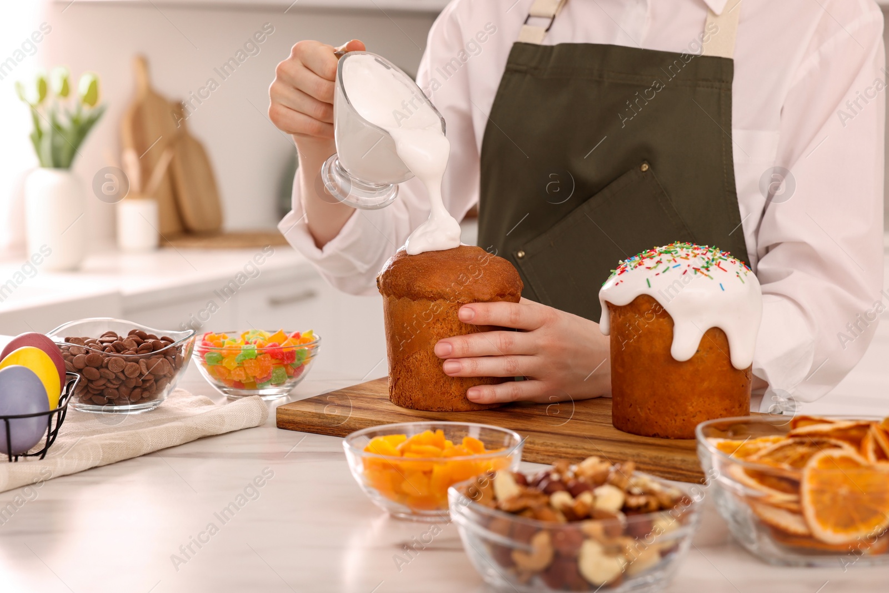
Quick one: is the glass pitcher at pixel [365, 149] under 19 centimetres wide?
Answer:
Yes.
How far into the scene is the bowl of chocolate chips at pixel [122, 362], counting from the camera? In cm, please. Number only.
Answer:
110.8
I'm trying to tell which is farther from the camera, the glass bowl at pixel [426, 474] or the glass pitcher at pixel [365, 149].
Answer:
glass pitcher
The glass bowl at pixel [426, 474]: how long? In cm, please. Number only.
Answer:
11.5
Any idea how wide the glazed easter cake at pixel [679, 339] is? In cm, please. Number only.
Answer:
12.2
